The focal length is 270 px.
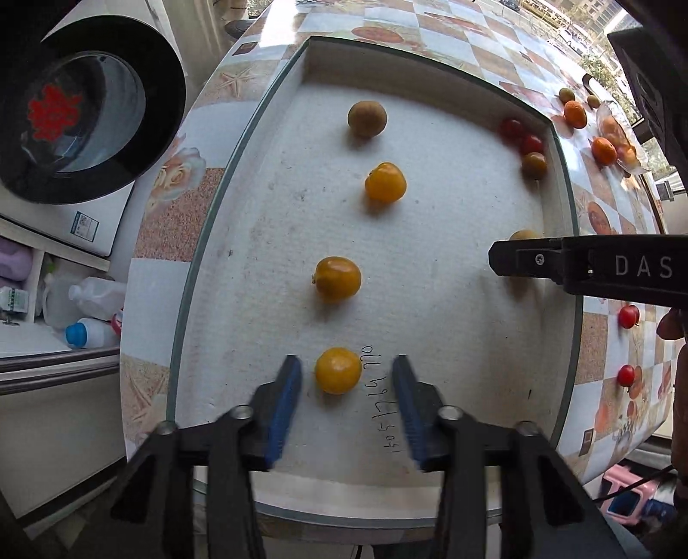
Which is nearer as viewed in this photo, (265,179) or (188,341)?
(188,341)

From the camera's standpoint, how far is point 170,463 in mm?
49

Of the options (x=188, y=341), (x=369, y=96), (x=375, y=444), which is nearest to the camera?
(x=188, y=341)

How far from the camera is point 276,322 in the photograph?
13.1 centimetres

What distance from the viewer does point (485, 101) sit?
0.150 metres

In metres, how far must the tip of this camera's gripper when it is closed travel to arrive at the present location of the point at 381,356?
0.018

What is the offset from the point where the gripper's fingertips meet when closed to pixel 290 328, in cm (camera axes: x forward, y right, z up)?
(0.0, -2.8, 1.7)

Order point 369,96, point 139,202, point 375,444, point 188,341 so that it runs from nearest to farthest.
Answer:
point 188,341 < point 375,444 < point 369,96 < point 139,202

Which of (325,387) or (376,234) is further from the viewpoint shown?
(376,234)

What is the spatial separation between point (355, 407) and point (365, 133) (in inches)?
6.18

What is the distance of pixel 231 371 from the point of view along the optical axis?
12.6 cm

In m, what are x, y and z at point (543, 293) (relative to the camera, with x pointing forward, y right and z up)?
(0.148, 0.137, 0.000)

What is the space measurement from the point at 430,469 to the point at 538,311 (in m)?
0.140

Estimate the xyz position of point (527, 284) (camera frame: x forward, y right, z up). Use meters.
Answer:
(0.147, 0.120, 0.007)

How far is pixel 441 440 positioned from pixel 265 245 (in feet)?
0.397

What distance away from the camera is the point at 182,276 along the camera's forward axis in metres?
0.134

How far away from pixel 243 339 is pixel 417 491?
0.440ft

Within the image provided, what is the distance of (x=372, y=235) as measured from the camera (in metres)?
0.140

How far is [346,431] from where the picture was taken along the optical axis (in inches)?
4.93

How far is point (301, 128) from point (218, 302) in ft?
0.396

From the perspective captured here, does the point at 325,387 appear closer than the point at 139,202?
Yes

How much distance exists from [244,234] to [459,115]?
18.3 cm

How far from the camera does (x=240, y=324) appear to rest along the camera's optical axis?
0.129 m

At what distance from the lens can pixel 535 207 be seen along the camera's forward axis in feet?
0.517

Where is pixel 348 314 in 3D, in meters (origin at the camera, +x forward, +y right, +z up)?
(0.133, 0.001, -0.011)

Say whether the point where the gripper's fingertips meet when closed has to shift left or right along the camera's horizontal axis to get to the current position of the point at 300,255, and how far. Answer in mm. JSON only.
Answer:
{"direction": "left", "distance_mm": 24}

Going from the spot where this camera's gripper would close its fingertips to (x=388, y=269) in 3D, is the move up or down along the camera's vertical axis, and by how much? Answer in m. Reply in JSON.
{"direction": "up", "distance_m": 0.047}
